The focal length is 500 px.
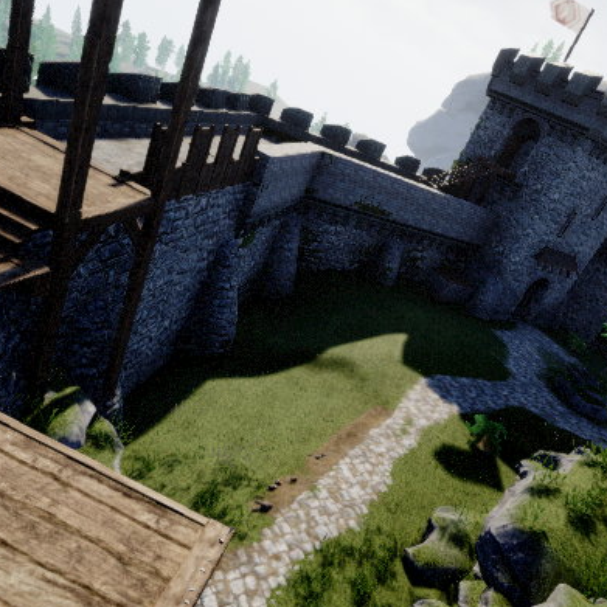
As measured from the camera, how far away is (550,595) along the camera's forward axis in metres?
8.56

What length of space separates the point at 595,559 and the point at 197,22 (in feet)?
44.1

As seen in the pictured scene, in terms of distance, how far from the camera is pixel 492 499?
1692 cm

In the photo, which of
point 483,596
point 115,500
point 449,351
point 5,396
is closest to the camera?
point 115,500

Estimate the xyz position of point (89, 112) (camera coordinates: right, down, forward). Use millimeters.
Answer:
(-3364, -3011, 8644)

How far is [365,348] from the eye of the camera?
25.4 meters

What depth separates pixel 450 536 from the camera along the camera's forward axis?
1379 centimetres

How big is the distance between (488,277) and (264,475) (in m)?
26.8

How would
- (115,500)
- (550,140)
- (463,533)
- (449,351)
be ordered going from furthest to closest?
(550,140) > (449,351) > (463,533) > (115,500)

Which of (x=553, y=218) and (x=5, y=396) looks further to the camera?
(x=553, y=218)

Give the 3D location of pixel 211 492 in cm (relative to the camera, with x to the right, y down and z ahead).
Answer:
(-256, 545, 1414)

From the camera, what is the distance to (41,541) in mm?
4831

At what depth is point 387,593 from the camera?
476 inches

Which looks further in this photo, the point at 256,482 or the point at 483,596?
the point at 256,482

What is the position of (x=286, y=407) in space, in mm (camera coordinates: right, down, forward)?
(-610, 4264, 20003)

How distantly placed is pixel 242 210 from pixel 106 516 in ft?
56.2

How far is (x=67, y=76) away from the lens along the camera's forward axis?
15.6m

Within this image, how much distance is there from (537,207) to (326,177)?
16.2 meters

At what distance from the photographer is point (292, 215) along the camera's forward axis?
2890 centimetres

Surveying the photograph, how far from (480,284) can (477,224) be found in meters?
4.50

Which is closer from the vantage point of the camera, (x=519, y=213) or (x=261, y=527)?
(x=261, y=527)

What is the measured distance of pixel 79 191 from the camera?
30.6 ft

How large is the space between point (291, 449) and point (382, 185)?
62.0ft
